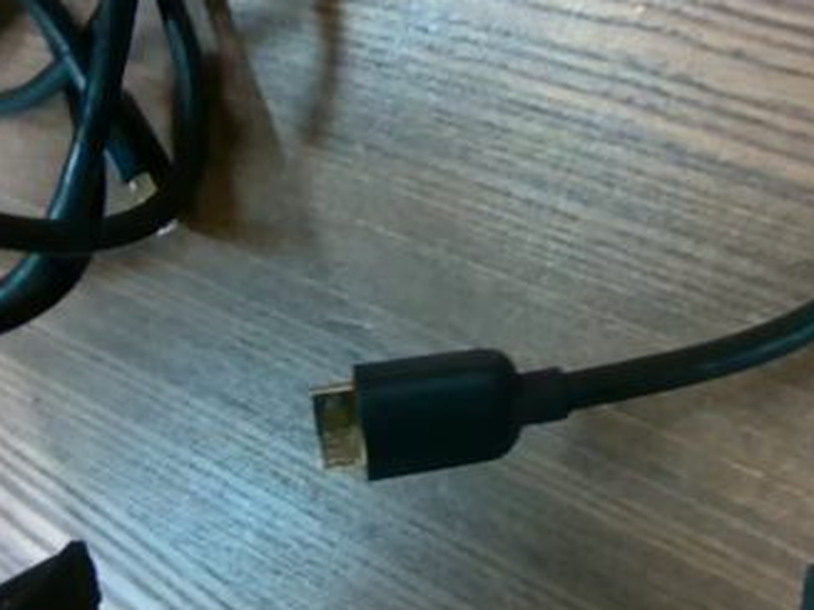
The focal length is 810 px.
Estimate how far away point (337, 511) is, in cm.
16.4
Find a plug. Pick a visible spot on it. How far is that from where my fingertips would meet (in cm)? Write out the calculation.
Where the fingertips would meet: at (458, 603), depth ≈ 9.5 cm
Plug: at (431, 412), depth ≈ 11.5 cm
Ahead = object depth - fingertip depth = 11.5 - 9.5 = 2.0 cm
Right of the fingertips ≈ -0.4 cm
Down from the fingertips ≈ -2.0 cm
Distance = sqrt(ahead^2 + right^2 + down^2) = sqrt(2.0^2 + (-0.4)^2 + (-2.0)^2) = 2.9 cm
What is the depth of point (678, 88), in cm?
13.1
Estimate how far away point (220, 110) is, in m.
0.171
